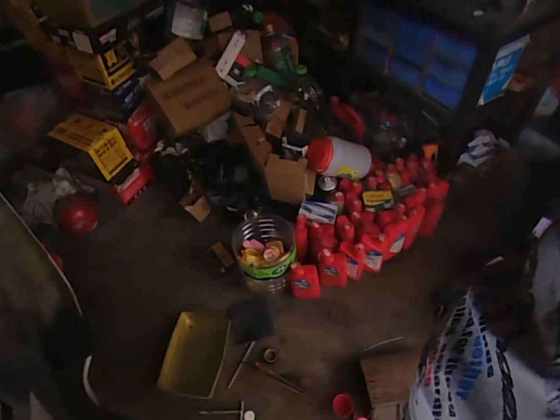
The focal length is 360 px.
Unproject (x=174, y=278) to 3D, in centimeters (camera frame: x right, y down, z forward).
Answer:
(-62.0, 40.4, 215.0)

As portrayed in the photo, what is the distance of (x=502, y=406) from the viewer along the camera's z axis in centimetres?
26.5

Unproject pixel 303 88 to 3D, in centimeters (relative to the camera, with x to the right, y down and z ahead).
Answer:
(14.9, -78.3, 235.3)

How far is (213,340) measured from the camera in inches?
62.57

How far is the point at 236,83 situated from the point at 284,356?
1.742m

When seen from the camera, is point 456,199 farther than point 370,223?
Yes

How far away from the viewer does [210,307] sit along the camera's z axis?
176.0 centimetres

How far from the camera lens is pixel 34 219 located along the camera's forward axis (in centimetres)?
203.7

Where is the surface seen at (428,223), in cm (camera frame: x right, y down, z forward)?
(75.3, 6.6, 184.2)

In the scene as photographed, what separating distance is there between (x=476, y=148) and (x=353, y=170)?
67.4 centimetres

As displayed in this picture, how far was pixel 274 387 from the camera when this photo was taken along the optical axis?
56.05 inches

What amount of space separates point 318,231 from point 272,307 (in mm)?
399

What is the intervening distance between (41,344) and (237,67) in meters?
2.015

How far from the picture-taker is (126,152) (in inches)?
89.34

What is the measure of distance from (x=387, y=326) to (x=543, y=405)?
4.900ft

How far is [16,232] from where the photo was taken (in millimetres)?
1323

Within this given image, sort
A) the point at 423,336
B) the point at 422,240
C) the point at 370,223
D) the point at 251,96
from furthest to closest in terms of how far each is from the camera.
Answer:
1. the point at 251,96
2. the point at 422,240
3. the point at 370,223
4. the point at 423,336

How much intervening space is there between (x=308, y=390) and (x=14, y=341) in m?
1.021

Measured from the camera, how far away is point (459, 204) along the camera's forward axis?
1.915m

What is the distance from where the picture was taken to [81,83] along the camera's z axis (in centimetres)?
203.9

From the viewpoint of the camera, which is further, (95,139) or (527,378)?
(95,139)

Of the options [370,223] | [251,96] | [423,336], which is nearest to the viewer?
[423,336]

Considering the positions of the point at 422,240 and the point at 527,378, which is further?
the point at 422,240
